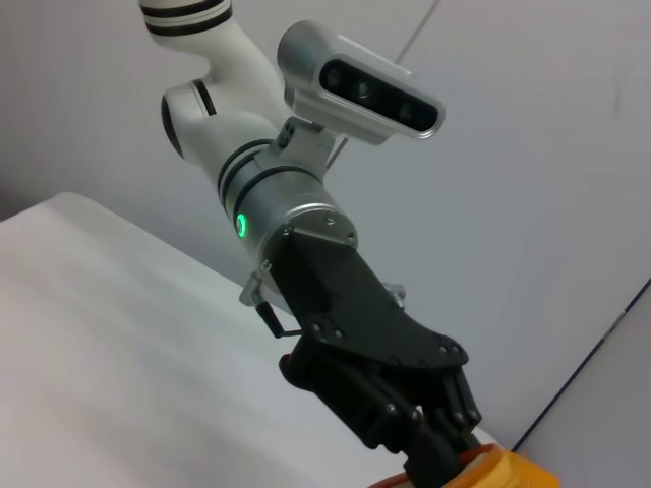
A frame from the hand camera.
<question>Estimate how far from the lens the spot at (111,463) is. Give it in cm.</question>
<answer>Roughly 39.2 cm from the viewpoint.</answer>
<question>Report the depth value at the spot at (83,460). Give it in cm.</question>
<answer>About 38.1 cm.</answer>
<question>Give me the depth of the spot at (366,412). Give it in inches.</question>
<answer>Around 9.8 in.</answer>
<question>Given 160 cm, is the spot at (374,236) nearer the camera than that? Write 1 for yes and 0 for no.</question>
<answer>1</answer>
